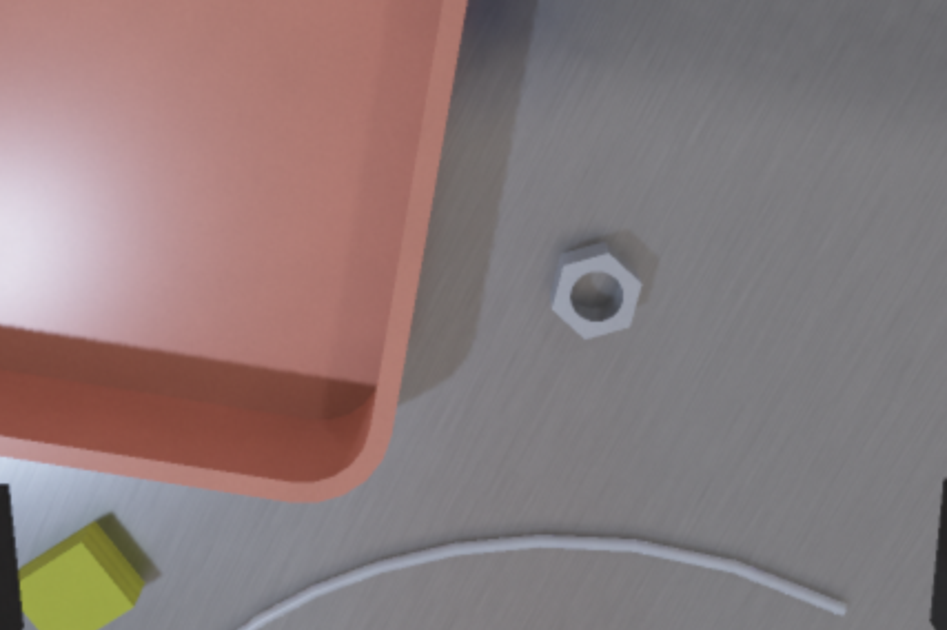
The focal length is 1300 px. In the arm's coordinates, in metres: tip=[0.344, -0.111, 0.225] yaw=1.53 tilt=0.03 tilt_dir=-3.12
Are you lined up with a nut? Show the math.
Nut: pixel (606, 313)
Where the gripper would land: (478, 120)
Offset right in the image ≈ 0.031 m
Offset up in the image ≈ -0.046 m
Image right, in the arm's axes = (cos(yaw), sin(yaw)) = (cos(1.53), sin(1.53)) = (0.041, 0.999)
Image up, in the arm's axes = (-sin(yaw), cos(yaw)) = (-0.999, 0.041)
Move = offset right × image right + offset up × image up = 0.031 × (0.041, 0.999) + (-0.046) × (-0.999, 0.041) = (0.047, 0.029) m
Target = tip + move = (0.344, -0.111) + (0.047, 0.029) = (0.391, -0.082) m
Distance to move = √(0.047² + 0.029²) = 0.055 m
Lined up (within 0.02 m)? 0.055 ≥ 0.02, so no
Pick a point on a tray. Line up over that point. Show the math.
Tray: pixel (120, 43)
Where the gripper would land: (478, 120)
Offset right in the image ≈ -0.083 m
Offset up in the image ≈ 0.020 m
Image right, in the arm's axes = (cos(yaw), sin(yaw)) = (cos(1.53), sin(1.53)) = (0.041, 0.999)
Image up, in the arm's axes = (-sin(yaw), cos(yaw)) = (-0.999, 0.041)
Move = offset right × image right + offset up × image up = -0.083 × (0.041, 0.999) + 0.020 × (-0.999, 0.041) = (-0.023, -0.082) m
Target = tip + move = (0.344, -0.111) + (-0.023, -0.082) = (0.321, -0.193) m
Distance to move = √((-0.023)² + (-0.082)²) = 0.085 m
Already lined up (within 0.02 m)? 0.085 ≥ 0.02, so no
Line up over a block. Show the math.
Block: pixel (78, 586)
Where the gripper would land: (478, 120)
Offset right in the image ≈ -0.099 m
Offset up in the image ≈ -0.116 m
Image right, in the arm's axes = (cos(yaw), sin(yaw)) = (cos(1.53), sin(1.53)) = (0.041, 0.999)
Image up, in the arm's axes = (-sin(yaw), cos(yaw)) = (-0.999, 0.041)
Move = offset right × image right + offset up × image up = -0.099 × (0.041, 0.999) + (-0.116) × (-0.999, 0.041) = (0.112, -0.104) m
Target = tip + move = (0.344, -0.111) + (0.112, -0.104) = (0.456, -0.215) m
Distance to move = √(0.112² + (-0.104)²) = 0.153 m
Already lined up (within 0.02 m)? 0.153 ≥ 0.02, so no
